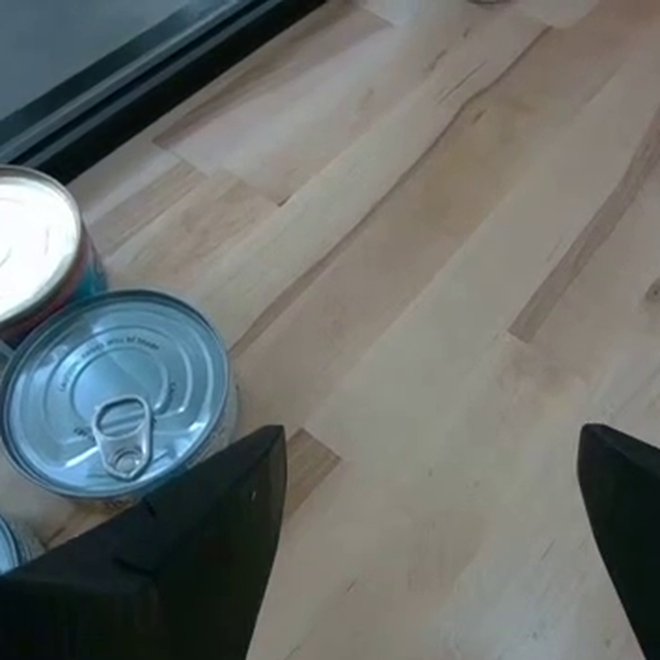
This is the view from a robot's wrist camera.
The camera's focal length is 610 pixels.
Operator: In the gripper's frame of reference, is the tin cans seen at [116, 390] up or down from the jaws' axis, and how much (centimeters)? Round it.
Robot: 4 down
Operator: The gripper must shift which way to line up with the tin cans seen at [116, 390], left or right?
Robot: left
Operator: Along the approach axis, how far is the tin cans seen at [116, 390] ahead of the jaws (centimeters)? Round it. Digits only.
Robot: 11
